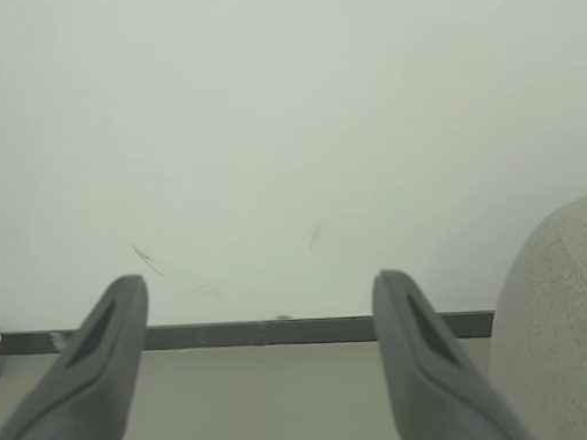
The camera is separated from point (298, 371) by 83.2 cm.
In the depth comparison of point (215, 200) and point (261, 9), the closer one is point (261, 9).
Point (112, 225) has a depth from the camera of 81.2 cm.
